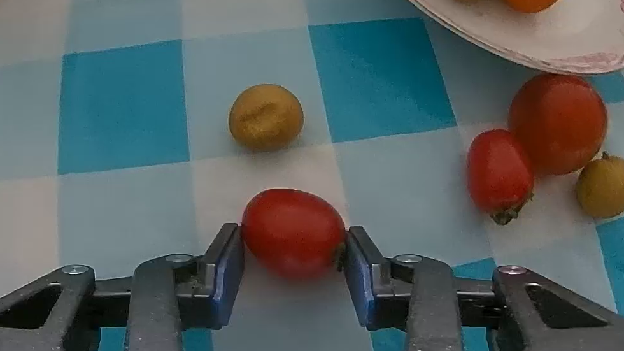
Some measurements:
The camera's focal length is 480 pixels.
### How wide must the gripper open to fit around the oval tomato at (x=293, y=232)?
3.2 cm

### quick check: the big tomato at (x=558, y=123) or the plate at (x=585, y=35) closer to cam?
The big tomato

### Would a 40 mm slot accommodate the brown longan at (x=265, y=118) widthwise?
Yes

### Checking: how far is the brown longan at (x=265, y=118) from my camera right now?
17.0 cm

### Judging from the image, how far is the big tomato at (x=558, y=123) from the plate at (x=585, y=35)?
7.8 cm

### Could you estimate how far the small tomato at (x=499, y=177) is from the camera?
16.6 cm

